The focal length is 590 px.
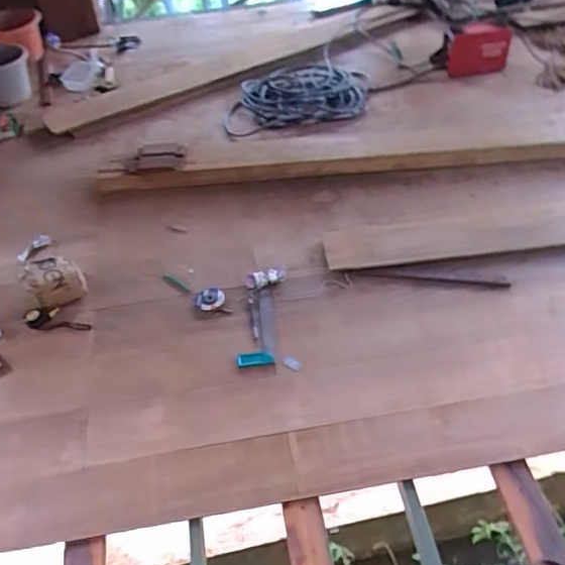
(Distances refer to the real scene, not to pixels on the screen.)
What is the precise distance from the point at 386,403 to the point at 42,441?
2.716ft

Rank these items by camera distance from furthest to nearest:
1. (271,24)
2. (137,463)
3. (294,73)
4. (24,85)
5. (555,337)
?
1. (271,24)
2. (294,73)
3. (24,85)
4. (555,337)
5. (137,463)

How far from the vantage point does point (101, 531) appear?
1.242 m

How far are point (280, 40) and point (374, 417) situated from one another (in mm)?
1665

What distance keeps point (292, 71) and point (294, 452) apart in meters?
1.637

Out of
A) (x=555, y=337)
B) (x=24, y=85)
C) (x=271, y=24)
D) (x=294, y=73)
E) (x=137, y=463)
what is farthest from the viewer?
(x=271, y=24)

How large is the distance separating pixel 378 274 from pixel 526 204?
0.528 metres

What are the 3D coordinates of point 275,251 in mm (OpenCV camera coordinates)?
(-20, -93, 1778)

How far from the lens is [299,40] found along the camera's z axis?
93.98 inches

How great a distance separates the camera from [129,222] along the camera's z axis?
1864 mm

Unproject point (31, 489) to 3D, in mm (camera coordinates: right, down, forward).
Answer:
(-560, 463, 1302)

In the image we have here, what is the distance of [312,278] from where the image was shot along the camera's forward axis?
1698 millimetres

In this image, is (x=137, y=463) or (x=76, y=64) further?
(x=76, y=64)

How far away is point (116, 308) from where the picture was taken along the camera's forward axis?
163.3 centimetres

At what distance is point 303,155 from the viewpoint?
191.6cm

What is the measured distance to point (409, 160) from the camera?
1.955 m

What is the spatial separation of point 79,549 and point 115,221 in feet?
3.277

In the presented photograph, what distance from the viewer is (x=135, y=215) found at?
1872 mm

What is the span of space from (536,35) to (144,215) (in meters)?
1.847

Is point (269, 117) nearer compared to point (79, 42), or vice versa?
point (269, 117)

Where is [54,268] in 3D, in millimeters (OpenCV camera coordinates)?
(-625, -37, 1614)

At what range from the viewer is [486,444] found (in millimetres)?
1358

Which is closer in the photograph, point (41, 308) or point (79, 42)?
point (41, 308)
